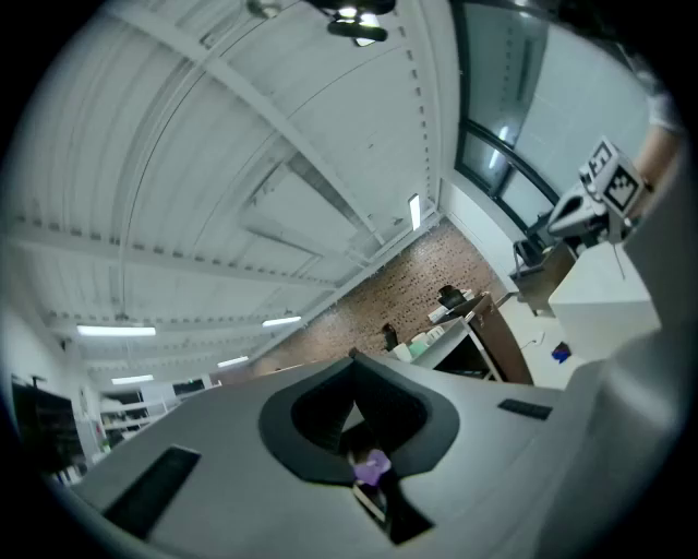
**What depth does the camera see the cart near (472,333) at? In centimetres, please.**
60.8 cm from the camera.

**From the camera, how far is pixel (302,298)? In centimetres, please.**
Somewhere near 422.7 cm.

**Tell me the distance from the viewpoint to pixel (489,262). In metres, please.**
Depth: 3.181 m.

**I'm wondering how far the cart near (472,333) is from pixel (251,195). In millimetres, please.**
2032 mm

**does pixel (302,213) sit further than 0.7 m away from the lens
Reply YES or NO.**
YES.

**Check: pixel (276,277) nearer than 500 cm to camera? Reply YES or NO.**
YES.

